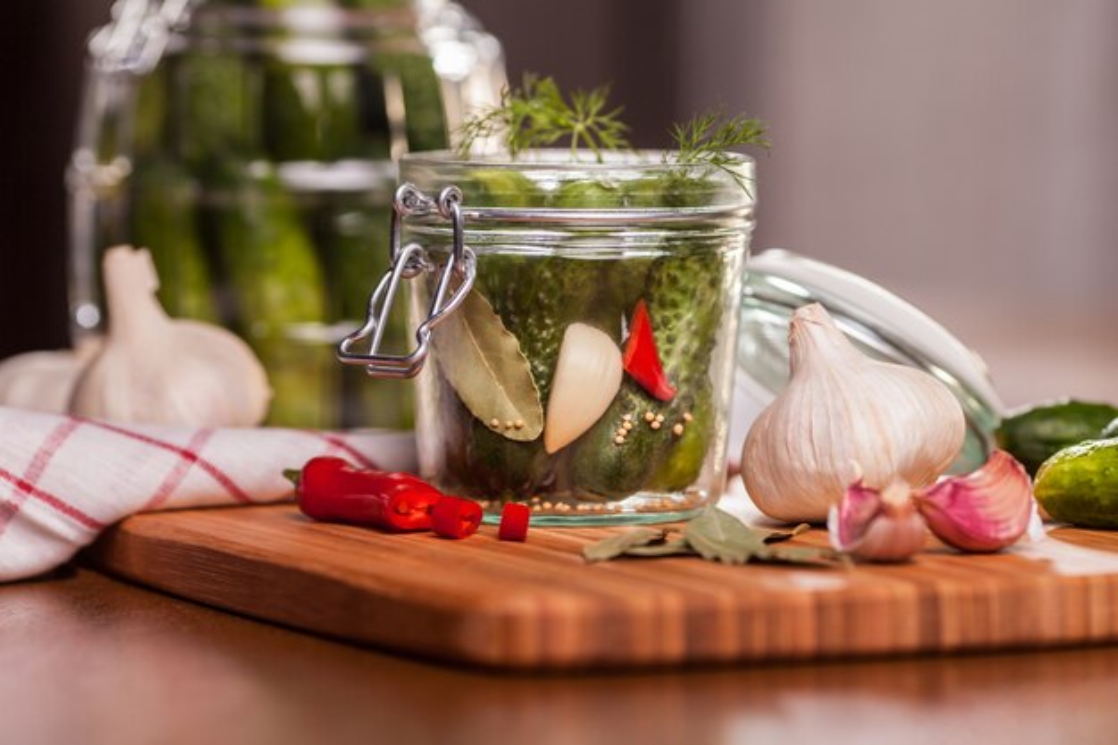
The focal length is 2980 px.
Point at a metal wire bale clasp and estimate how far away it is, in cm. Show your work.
Pixel: (411, 270)
Opposite edges: (377, 376), (452, 186)
Span in pixels = √((452 − 377)² + (376 − 186)²) = 204 px
Real span ≈ 5.3 cm
Distance = focal length × real span / span in pixels = 2980 × 5.3 / 204 = 77.4 cm
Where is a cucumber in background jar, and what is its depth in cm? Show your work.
Pixel: (274, 290)
Opposite edges: (236, 161), (315, 426)
Span in pixels = √((315 − 236)² + (426 − 161)²) = 277 px
Real span ≈ 8.7 cm
Distance = focal length × real span / span in pixels = 2980 × 8.7 / 277 = 93.6 cm
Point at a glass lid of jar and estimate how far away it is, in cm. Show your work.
Pixel: (863, 327)
Opposite edges: (742, 302), (999, 399)
Span in pixels = √((999 − 742)² + (399 − 302)²) = 275 px
Real span ≈ 8.0 cm
Distance = focal length × real span / span in pixels = 2980 × 8.0 / 275 = 86.7 cm
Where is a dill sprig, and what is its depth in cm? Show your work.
Pixel: (547, 120)
Opposite edges: (463, 124), (618, 118)
Span in pixels = √((618 − 463)² + (124 − 118)²) = 155 px
Real span ≈ 4.3 cm
Distance = focal length × real span / span in pixels = 2980 × 4.3 / 155 = 82.7 cm
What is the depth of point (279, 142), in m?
0.953
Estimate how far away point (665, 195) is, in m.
0.783
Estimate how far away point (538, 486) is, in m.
0.784
